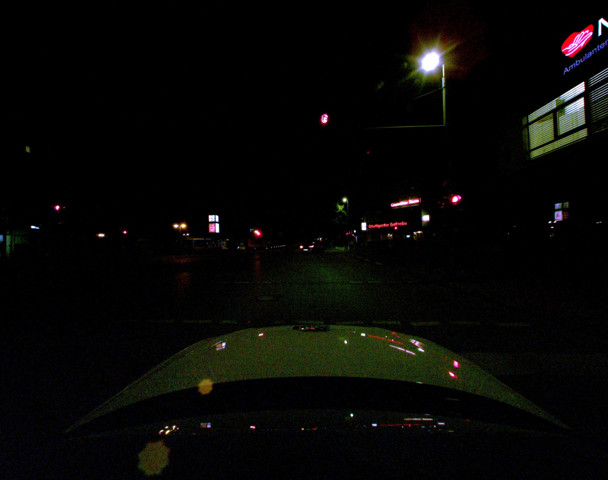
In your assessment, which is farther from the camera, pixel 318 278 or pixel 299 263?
pixel 299 263

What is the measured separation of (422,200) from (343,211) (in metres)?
12.1

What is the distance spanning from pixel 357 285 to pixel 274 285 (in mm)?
2817

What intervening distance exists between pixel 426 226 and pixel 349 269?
27.5 m

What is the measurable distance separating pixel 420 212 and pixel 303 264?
82.8ft

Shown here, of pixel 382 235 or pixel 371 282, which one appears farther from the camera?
pixel 382 235

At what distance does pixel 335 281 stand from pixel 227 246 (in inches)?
1945

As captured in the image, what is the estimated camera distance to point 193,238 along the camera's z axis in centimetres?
4985

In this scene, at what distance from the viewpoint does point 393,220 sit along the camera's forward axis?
36.6 meters

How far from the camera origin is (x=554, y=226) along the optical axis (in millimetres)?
13417

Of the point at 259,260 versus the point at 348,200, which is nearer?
the point at 259,260

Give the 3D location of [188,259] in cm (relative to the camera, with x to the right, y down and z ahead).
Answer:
(-1210, 204, 2305)

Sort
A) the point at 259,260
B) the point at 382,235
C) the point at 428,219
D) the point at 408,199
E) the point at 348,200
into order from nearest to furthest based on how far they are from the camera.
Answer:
the point at 259,260 → the point at 428,219 → the point at 408,199 → the point at 348,200 → the point at 382,235

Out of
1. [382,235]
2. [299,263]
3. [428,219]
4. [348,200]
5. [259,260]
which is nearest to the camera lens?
[299,263]

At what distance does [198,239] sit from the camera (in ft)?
167

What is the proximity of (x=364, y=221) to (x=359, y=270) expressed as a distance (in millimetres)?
34214

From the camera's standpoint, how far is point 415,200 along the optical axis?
3340cm

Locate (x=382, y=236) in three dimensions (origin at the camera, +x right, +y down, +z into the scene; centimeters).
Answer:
(1330, -37, 4079)

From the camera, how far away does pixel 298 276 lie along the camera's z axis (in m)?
9.68

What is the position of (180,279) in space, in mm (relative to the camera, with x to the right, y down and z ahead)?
(-5431, 1716, 9702)

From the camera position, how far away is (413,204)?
3397cm

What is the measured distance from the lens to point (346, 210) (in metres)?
40.5

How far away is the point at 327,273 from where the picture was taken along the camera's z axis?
10.4 metres
